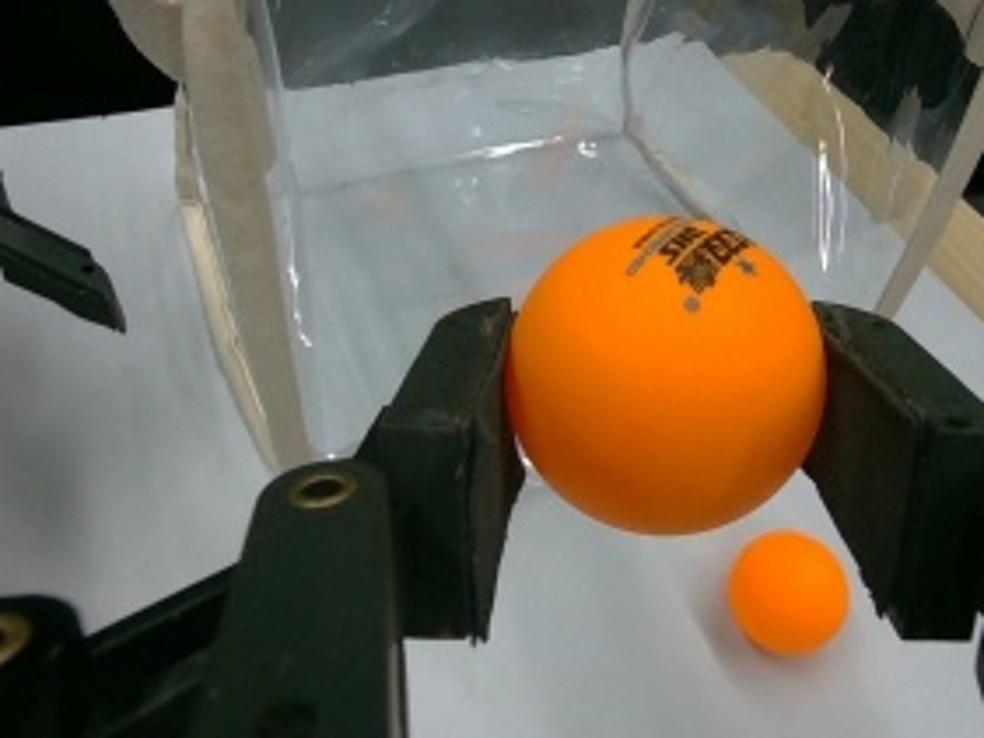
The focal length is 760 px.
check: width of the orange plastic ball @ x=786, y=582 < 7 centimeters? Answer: yes
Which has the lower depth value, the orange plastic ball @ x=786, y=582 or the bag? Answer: the orange plastic ball
